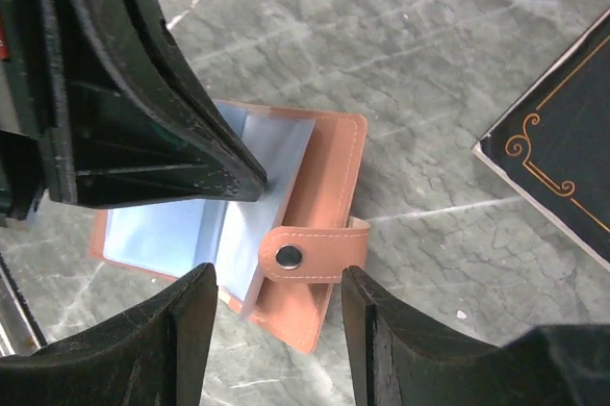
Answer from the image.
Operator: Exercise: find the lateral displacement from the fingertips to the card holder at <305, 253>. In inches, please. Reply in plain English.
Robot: About 0.3 inches right.
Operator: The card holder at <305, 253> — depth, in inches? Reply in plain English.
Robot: About 5.9 inches from the camera.
